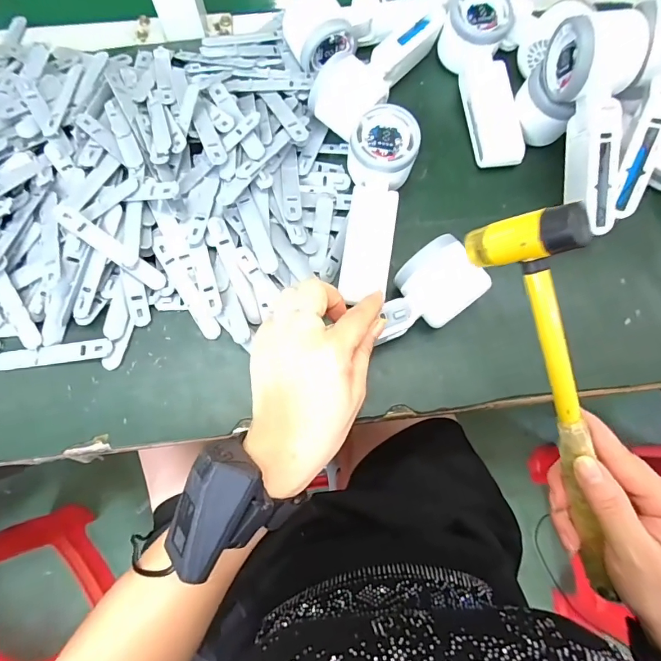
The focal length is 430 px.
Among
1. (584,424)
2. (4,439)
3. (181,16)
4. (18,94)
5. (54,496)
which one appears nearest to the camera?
(584,424)

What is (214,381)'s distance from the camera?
33.9 cm

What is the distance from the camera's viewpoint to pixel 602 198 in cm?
35.3

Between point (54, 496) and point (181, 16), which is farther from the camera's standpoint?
point (54, 496)

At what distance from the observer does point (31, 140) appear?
0.373 metres

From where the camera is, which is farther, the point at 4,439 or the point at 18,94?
the point at 18,94

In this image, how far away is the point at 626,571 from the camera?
24.3 cm

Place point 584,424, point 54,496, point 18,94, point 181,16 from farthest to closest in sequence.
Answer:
point 54,496 → point 181,16 → point 18,94 → point 584,424

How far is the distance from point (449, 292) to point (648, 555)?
0.654ft

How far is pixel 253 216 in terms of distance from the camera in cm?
36.1

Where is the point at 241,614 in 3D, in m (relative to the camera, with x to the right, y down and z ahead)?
(-0.083, 0.267, 0.401)

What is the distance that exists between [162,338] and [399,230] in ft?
0.753

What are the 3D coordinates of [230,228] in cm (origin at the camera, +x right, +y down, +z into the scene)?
(-8.5, -8.6, 36.0)

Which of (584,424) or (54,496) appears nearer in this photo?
(584,424)

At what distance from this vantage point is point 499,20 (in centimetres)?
40.4

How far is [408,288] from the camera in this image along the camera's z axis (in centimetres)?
33.2

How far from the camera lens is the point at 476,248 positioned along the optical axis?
0.250 meters

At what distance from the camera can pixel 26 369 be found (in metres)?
0.339

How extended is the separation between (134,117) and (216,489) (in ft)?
1.090

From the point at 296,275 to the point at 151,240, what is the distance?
0.123 m

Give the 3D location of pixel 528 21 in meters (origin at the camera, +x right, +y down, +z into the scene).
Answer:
(0.195, -0.304, 0.418)

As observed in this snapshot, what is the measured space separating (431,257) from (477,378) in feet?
0.377

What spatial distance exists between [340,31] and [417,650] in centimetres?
47.5
